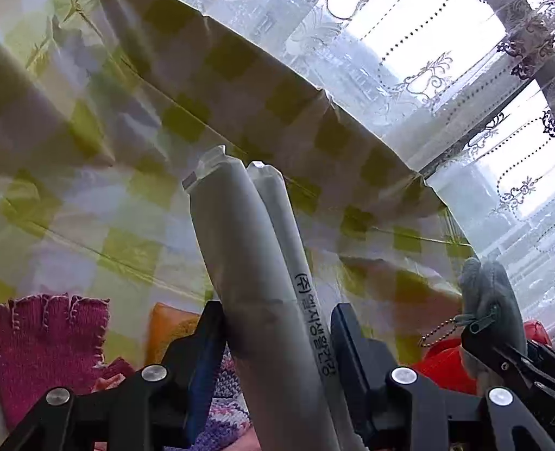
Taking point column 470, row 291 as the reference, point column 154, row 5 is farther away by eighteen centimetres.
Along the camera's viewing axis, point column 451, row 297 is fifty-one centimetres out.
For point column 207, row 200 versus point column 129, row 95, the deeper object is point column 129, row 95.
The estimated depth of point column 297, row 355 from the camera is ten centimetres.
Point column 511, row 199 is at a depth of seventy centimetres.
